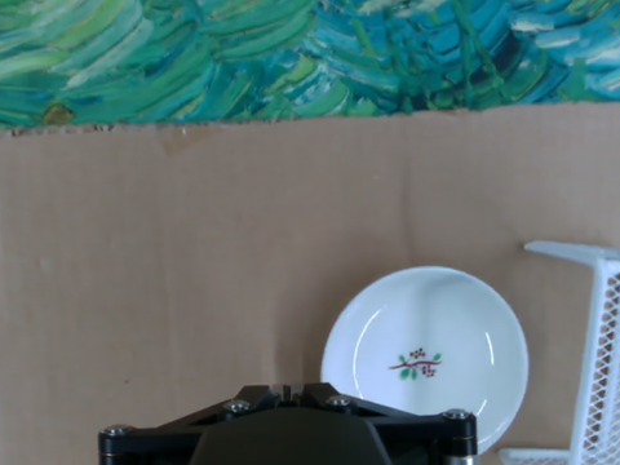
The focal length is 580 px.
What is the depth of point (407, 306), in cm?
28.9
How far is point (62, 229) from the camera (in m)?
0.276
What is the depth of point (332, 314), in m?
0.295
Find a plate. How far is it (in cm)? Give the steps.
Pixel: (426, 355)
Opposite edges: (347, 307), (525, 386)
Span in pixels = √((525 − 347)² + (386 − 307)²) = 195 px
Actual span ≈ 9.7 cm
Distance from the camera = focal length × actual span ÷ span in pixels = 580 × 9.7 ÷ 195 = 28.9 cm
